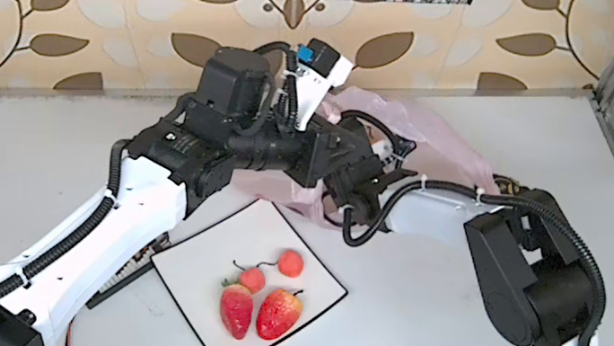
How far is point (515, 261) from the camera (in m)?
0.61
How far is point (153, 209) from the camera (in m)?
0.55
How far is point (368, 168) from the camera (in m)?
0.86
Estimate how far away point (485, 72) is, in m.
1.23
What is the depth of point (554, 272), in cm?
61.3
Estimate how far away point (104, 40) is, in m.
1.18
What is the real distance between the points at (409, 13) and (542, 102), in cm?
31.1
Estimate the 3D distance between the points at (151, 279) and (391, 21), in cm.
59.5
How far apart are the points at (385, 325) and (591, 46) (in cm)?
65.7
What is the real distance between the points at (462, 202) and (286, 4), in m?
0.55
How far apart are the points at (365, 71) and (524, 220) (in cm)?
59.6
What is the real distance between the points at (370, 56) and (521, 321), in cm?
69.6
